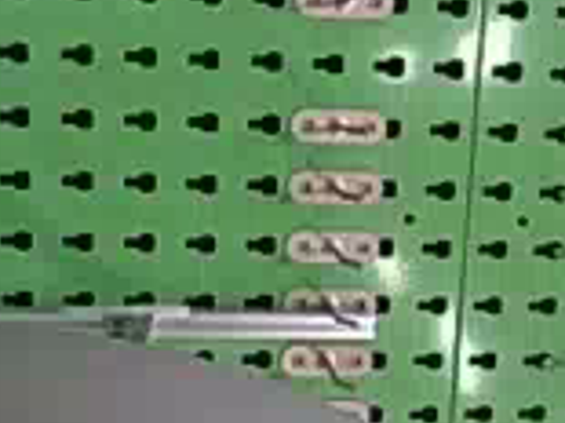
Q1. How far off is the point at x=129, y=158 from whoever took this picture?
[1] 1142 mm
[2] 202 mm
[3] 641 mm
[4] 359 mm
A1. 3

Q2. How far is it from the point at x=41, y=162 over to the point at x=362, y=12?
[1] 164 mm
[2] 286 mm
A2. 2

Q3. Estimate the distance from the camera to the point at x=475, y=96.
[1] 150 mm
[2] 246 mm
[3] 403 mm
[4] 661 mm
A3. 4

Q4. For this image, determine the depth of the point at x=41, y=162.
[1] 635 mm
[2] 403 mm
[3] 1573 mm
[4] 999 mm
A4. 1

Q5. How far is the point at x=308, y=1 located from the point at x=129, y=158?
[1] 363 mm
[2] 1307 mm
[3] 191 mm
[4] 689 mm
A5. 3

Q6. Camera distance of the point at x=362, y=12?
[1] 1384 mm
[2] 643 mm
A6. 2

